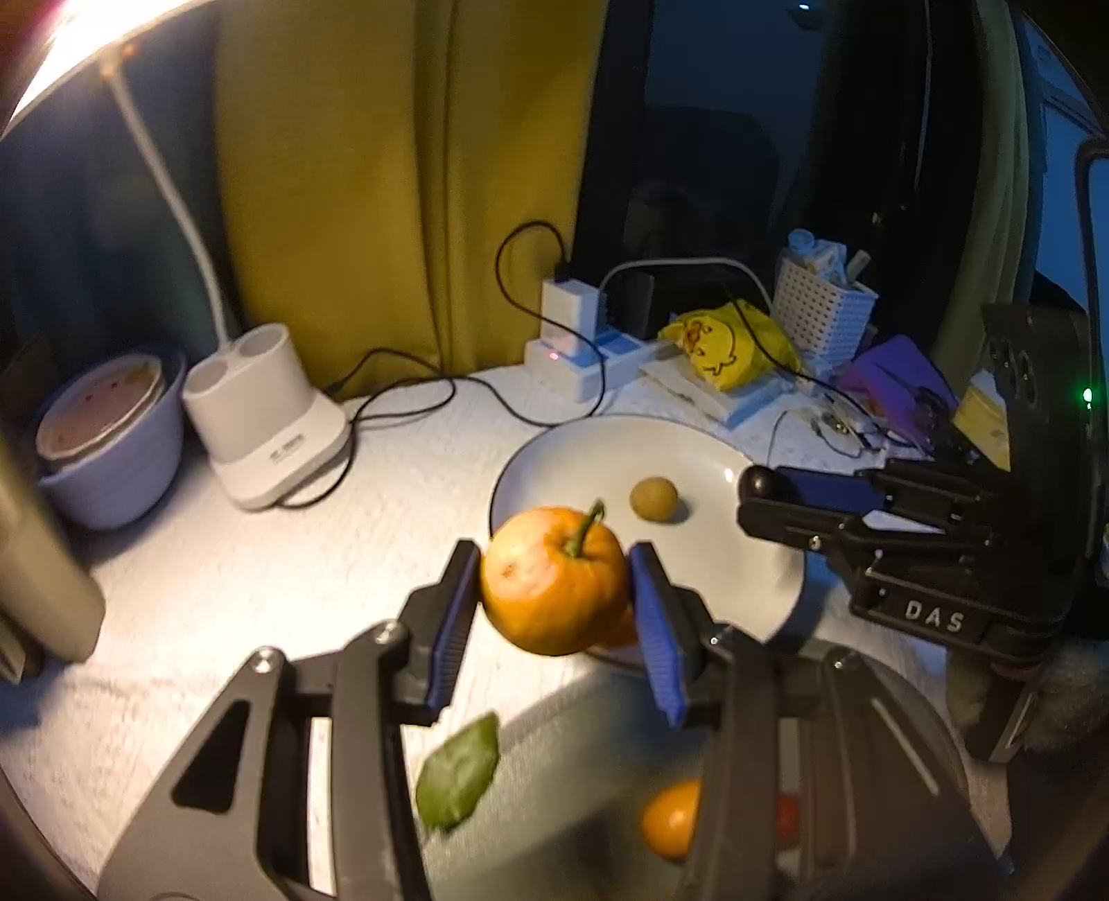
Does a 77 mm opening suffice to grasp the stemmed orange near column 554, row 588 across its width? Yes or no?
yes
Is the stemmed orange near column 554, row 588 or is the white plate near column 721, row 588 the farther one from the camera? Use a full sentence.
In terms of distance to the camera, between the stemmed orange near column 554, row 588 and the white plate near column 721, row 588 the larger belongs to the white plate.
